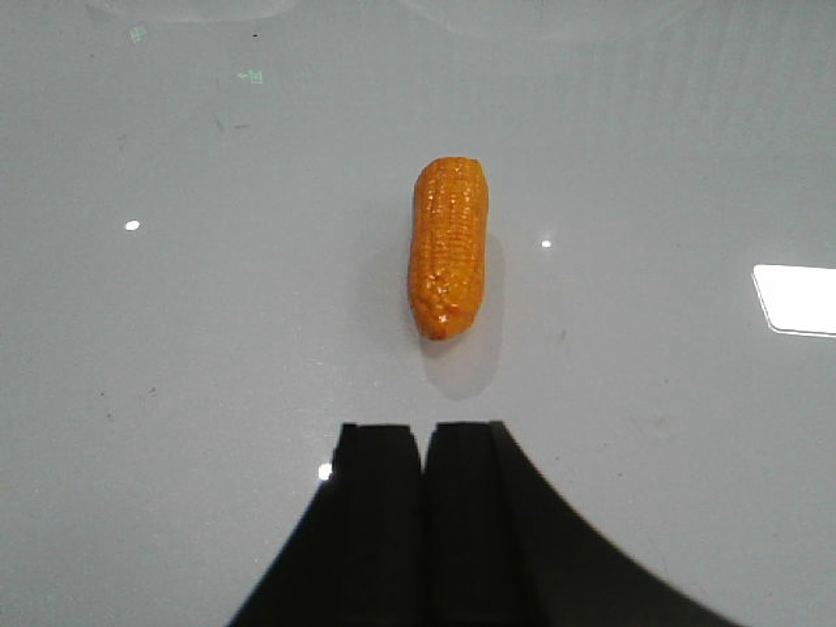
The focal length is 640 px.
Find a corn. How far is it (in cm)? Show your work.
Position in the image: (451, 188)
Endpoints: (411, 246), (483, 249)
Apparent size = sqrt((483 - 411)^2 + (249 - 246)^2) = 72 px
True size: about 3.7 cm
Depth = focal length * true size / apparent size = 640 * 3.7 / 72 = 32.9 cm
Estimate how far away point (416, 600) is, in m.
0.07
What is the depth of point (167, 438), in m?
0.28
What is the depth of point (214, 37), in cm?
67.5
